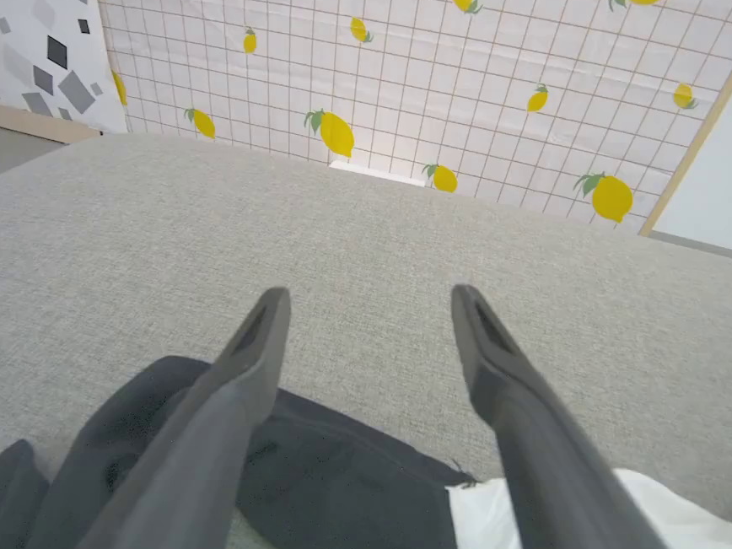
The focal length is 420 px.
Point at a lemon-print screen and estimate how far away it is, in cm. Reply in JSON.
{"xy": [407, 65], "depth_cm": 77.7}
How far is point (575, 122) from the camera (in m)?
0.75
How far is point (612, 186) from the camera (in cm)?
79.0
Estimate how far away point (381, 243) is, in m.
0.31
